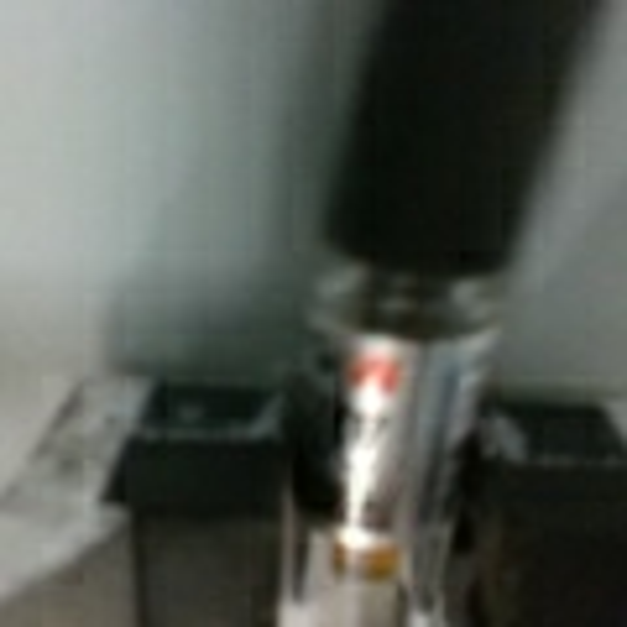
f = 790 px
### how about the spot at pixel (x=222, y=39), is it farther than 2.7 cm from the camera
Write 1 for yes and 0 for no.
1

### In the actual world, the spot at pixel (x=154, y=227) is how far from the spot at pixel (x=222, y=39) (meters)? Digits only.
0.015

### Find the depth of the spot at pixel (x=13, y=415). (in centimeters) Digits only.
6.6

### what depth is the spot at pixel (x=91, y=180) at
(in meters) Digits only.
0.057

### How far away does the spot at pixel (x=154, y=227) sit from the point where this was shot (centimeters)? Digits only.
5.9

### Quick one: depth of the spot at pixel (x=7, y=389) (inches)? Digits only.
2.5

